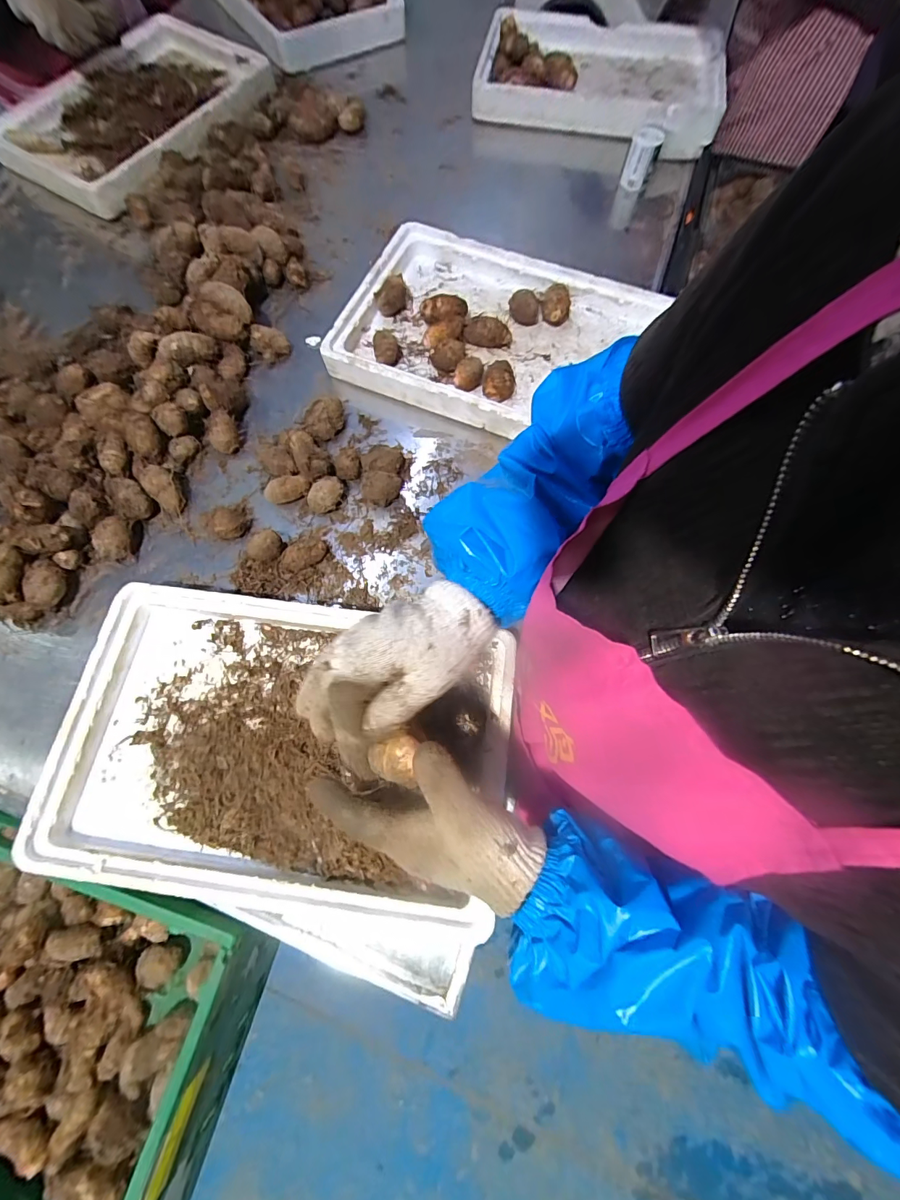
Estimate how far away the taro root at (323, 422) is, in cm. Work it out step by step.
Edge pixels: (324, 396), (324, 443)
True size ≈ 6.8 cm
Apparent size = 443 - 396 = 47 px
Focal length ≈ 420 px
Depth = focal length · true size / apparent size = 420 · 6.8 / 47 = 60.8 cm
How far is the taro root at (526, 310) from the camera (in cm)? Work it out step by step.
Edge pixels: (524, 288), (524, 326)
True size ≈ 5.8 cm
Apparent size = 326 - 288 = 38 px
Depth = focal length · true size / apparent size = 420 · 5.8 / 38 = 64.1 cm
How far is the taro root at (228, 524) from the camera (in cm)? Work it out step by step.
Edge pixels: (205, 522), (251, 522)
True size ≈ 6.1 cm
Apparent size = 251 - 205 = 46 px
Depth = focal length · true size / apparent size = 420 · 6.1 / 46 = 55.7 cm
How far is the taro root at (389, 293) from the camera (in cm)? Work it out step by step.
Edge pixels: (392, 274), (392, 317)
True size ≈ 6.8 cm
Apparent size = 317 - 274 = 43 px
Depth = focal length · true size / apparent size = 420 · 6.8 / 43 = 66.4 cm
